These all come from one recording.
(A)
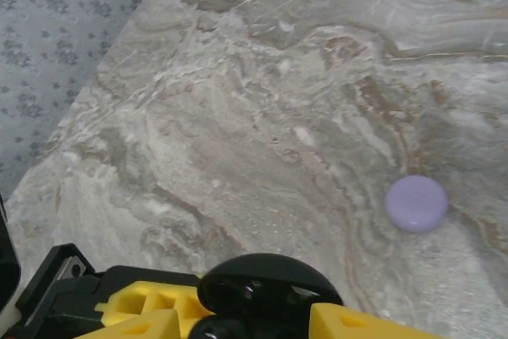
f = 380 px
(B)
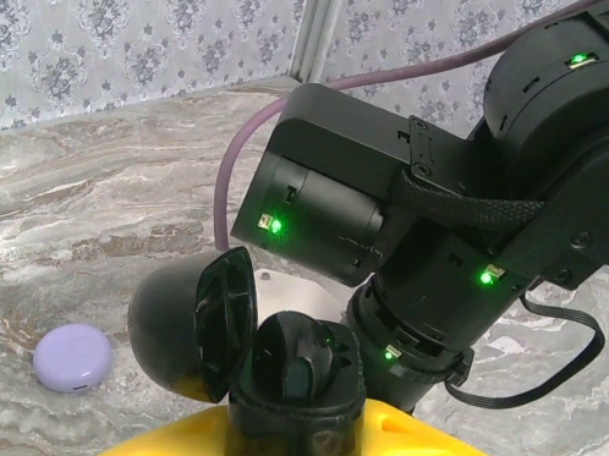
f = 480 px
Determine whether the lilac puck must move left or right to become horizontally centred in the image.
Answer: right
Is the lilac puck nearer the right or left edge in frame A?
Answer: right
